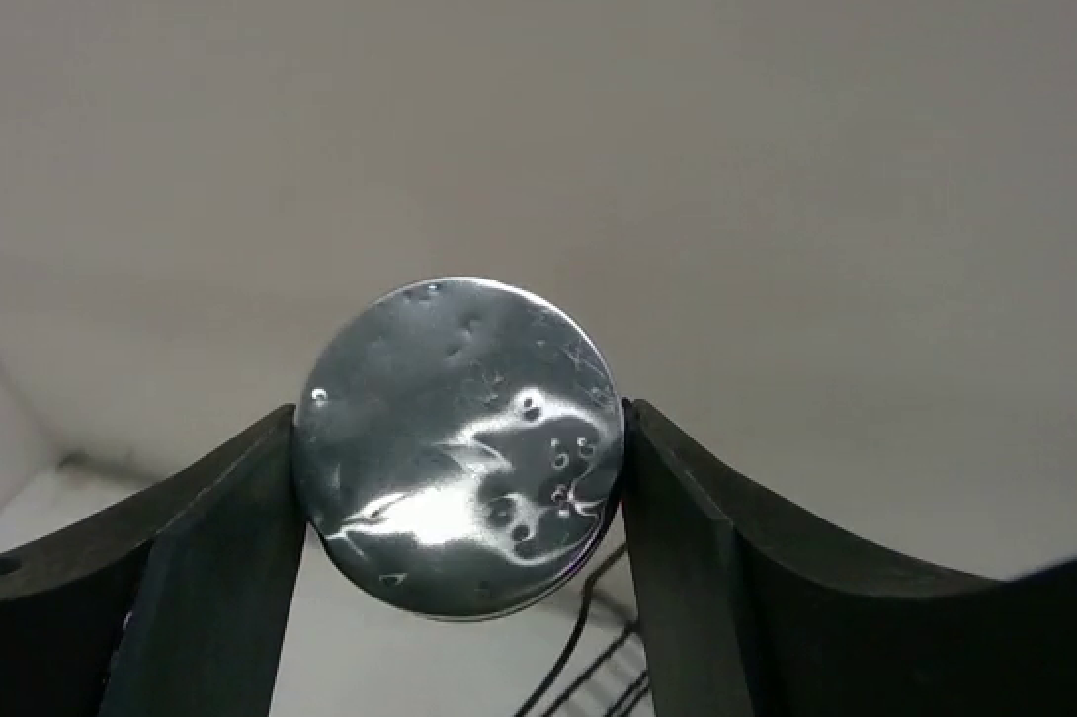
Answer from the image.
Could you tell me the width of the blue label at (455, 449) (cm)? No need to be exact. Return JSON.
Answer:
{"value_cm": 6}
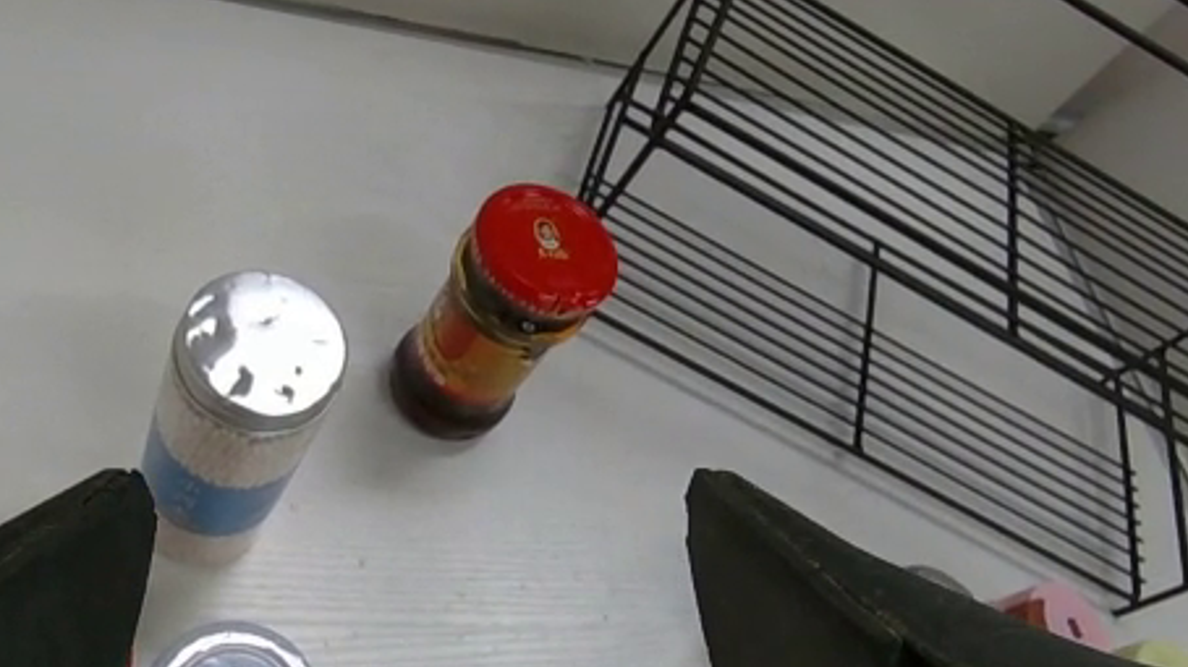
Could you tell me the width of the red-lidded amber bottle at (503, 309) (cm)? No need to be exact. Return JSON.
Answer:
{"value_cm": 5}
